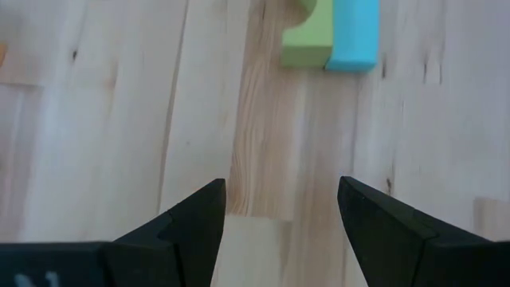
Operator: What is the lateral distance, with direction, from the gripper tips to the light blue block seen at [353, 58]? Answer in m. Round it.
Robot: right: 0.05 metres
Operator: Along the approach axis, how far is the light blue block seen at [353, 58] ahead of the jaws? Answer in m. Round it.
Robot: 0.07 metres
Operator: In the wrist camera image, what side-to-side and up-down translation aligns the tool tip with the green block seen at [307, 41]? Answer in m. Round it.
Robot: right: 0.02 metres / up: 0.06 metres
Operator: In the wrist-mounted camera's picture, how far above or below the tool's aim does the light blue block seen at [353, 58] appear? Answer in m. Round it.
Robot: up: 0.05 metres
Operator: Measured only along the gripper's pointing direction, how far away from the fingertips is the green block seen at [307, 41]? Answer in m. Round it.
Robot: 0.06 metres
